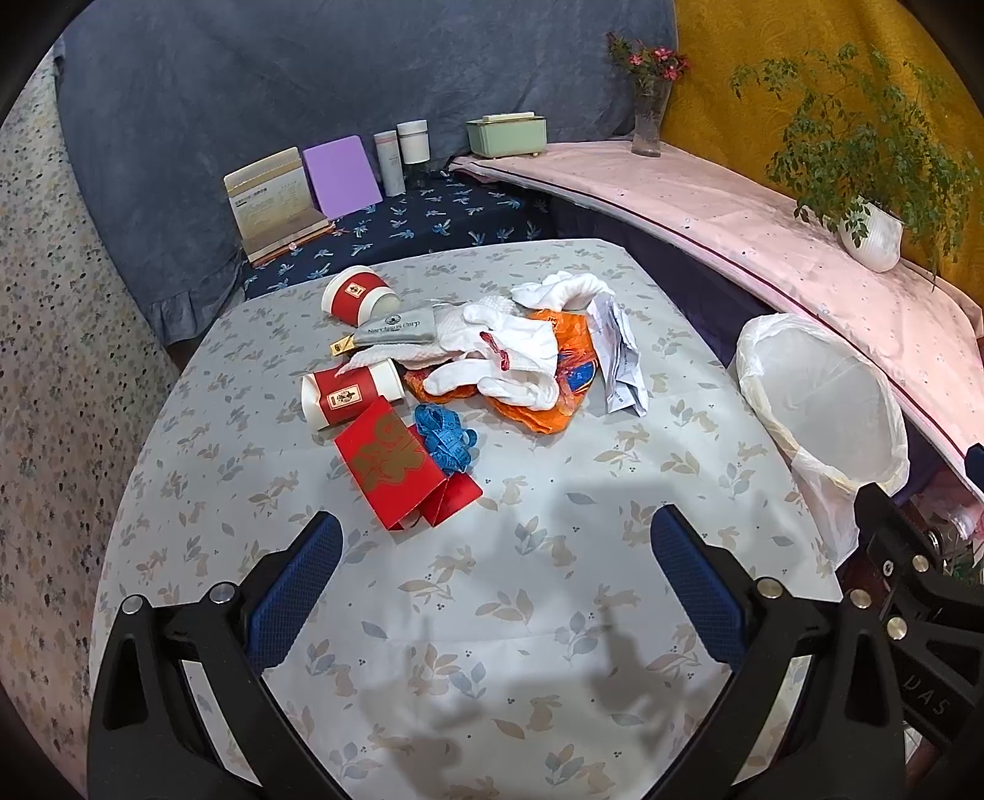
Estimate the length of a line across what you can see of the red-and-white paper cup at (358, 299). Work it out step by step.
Actual span: about 7.0 cm
Edge pixels: (339, 319), (381, 277)
Span in pixels = sqrt((381 - 339)^2 + (319 - 277)^2) = 59 px
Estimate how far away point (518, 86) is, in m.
0.835
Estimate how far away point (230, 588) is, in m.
0.064
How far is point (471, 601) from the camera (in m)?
0.211
